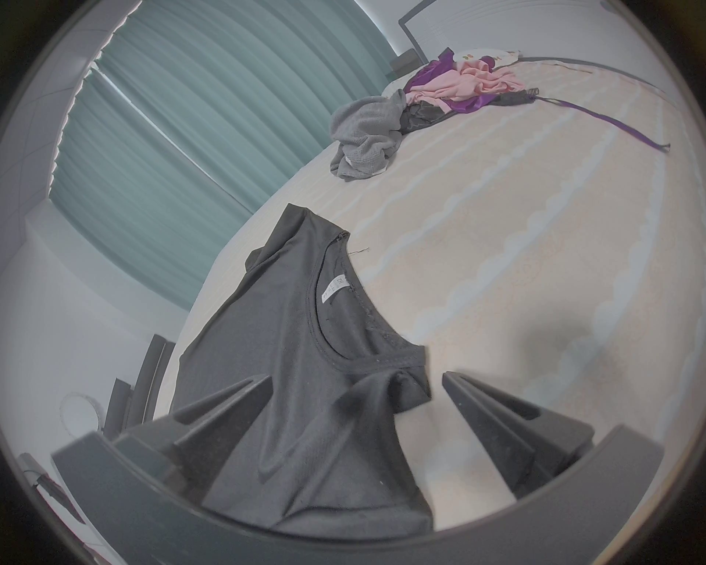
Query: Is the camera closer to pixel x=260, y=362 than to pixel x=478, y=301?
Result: nope
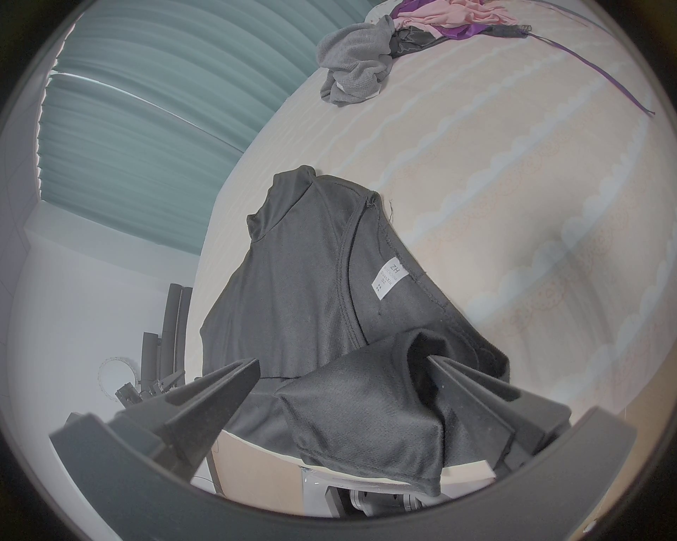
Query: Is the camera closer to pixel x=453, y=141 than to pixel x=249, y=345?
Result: yep
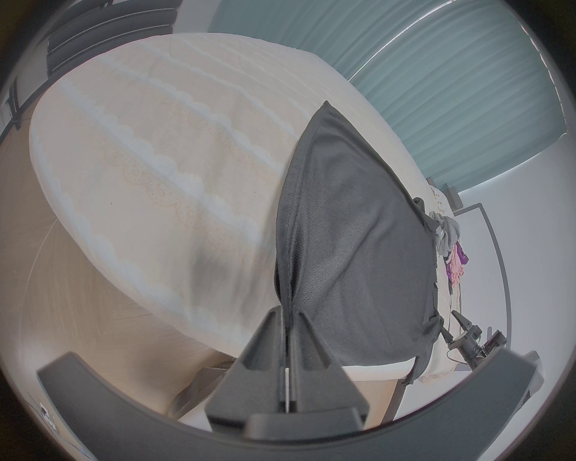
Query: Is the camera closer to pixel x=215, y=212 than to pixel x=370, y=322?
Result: yep
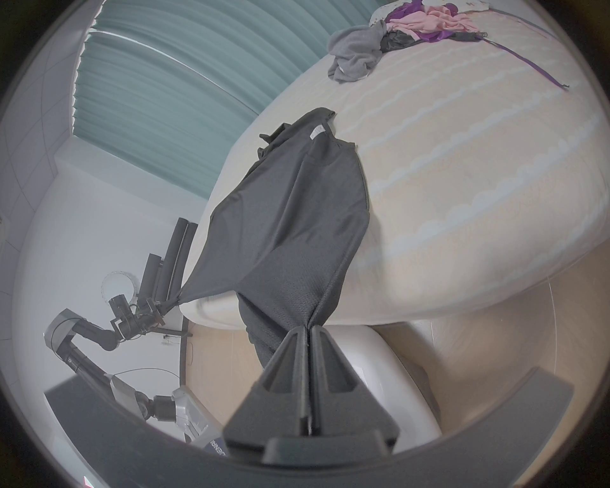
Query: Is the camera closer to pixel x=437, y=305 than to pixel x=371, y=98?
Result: yep
